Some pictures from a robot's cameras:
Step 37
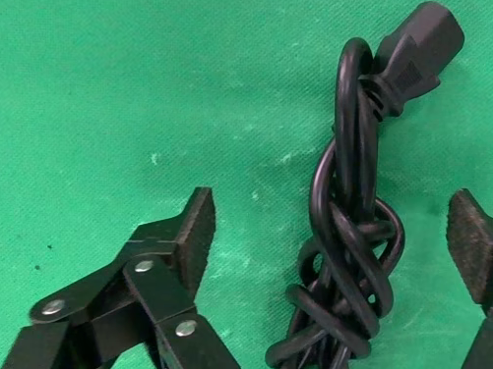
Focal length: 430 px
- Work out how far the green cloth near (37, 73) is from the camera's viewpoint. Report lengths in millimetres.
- Approximately 183mm
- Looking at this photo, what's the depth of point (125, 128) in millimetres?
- Approximately 182mm
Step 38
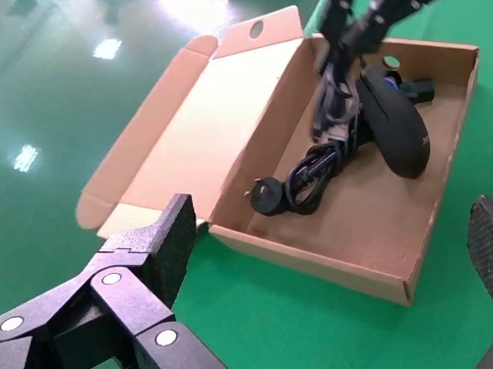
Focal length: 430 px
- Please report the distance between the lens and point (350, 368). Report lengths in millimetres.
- Approximately 322mm
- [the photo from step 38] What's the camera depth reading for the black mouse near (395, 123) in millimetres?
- Approximately 337mm
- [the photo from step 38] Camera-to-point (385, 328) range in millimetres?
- Approximately 326mm
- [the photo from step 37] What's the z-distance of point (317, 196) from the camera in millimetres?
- Approximately 146mm
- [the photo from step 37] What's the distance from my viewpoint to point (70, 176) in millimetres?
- Approximately 189mm
